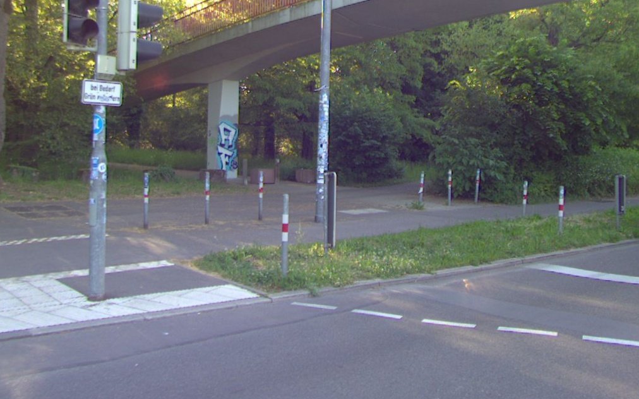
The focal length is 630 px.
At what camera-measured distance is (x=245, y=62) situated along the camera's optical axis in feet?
74.0

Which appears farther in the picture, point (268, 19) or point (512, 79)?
point (512, 79)

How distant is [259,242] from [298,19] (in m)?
10.8

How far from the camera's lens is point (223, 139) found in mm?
24147

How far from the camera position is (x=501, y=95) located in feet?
62.0

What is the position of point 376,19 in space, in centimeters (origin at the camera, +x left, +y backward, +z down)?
(-162, -1799, -501)

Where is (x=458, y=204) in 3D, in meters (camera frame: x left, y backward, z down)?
(-3.62, -16.88, 0.11)

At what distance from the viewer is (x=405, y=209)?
15163 mm

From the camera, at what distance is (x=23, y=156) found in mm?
19855

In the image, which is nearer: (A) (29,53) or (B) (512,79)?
(A) (29,53)

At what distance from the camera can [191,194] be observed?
54.0 feet

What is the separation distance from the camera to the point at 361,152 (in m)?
23.3

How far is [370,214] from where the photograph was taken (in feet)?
45.8

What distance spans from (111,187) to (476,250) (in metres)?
10.4

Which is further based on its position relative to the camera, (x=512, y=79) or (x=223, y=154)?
(x=223, y=154)

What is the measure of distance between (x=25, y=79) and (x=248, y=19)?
23.8ft

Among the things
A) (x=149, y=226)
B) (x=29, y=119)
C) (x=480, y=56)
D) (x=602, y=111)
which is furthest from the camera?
(x=480, y=56)

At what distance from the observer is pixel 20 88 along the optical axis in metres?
19.2

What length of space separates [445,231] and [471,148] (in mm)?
7844

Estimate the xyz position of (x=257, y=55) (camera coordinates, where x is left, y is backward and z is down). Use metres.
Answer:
(2.23, -21.94, -4.95)

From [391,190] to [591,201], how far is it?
19.3ft

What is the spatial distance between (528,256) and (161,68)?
1896cm

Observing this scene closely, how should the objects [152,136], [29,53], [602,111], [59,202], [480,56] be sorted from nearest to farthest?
[59,202]
[29,53]
[602,111]
[480,56]
[152,136]
